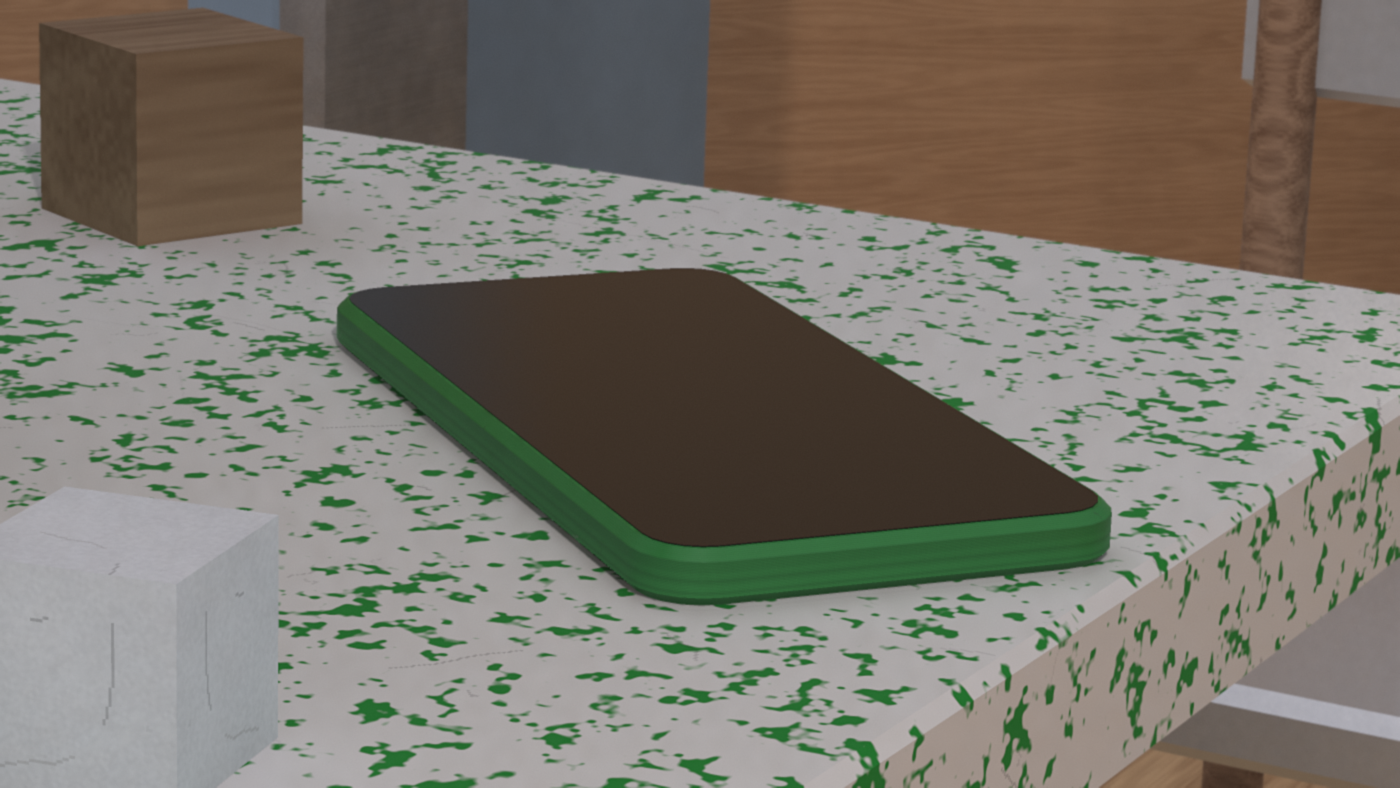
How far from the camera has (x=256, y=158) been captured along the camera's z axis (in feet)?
2.306

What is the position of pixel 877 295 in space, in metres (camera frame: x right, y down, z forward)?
(0.031, -0.017, 0.675)

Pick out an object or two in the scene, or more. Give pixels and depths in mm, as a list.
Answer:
- phone [718,437]: 555 mm

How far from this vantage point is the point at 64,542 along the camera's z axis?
43.5 cm

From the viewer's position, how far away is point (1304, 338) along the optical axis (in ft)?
2.150

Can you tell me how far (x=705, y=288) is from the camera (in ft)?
2.104

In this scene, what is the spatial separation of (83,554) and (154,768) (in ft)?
0.084

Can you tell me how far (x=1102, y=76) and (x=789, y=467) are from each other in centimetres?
267.2

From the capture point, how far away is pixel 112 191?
696 millimetres

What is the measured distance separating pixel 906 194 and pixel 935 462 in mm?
2621

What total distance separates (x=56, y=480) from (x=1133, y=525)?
15.6 cm

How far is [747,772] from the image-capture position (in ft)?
1.473

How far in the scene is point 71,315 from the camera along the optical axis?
0.642 m

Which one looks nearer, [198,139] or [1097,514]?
[1097,514]

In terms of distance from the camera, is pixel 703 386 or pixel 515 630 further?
pixel 703 386

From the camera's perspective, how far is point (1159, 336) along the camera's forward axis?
0.653 m

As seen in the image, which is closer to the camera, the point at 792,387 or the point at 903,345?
the point at 792,387

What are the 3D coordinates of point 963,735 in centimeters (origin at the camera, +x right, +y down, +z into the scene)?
(3.3, 4.3, 48.0)
